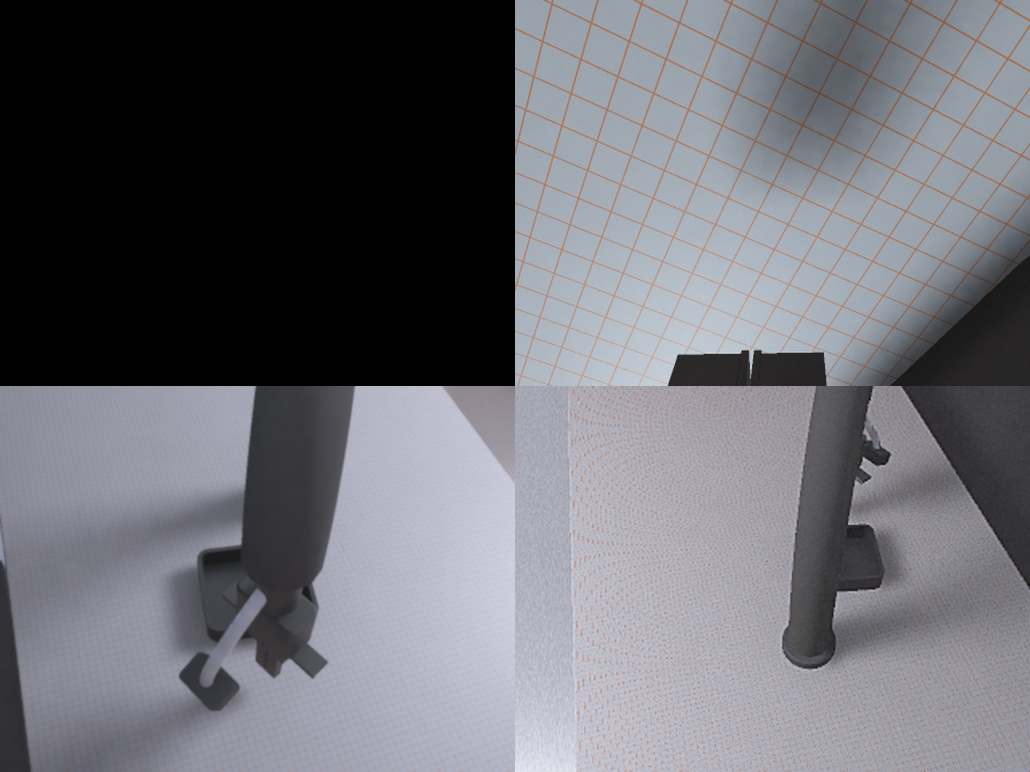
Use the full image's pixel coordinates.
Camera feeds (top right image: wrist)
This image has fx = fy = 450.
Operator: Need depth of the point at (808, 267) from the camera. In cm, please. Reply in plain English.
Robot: Estimated at 13.0 centimetres.
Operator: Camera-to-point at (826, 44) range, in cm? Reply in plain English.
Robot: That's 10.4 centimetres.
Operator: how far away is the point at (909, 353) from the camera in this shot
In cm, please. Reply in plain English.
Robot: 14.2 centimetres or so.
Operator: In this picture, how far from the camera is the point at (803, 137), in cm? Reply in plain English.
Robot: About 11.4 centimetres from the camera.
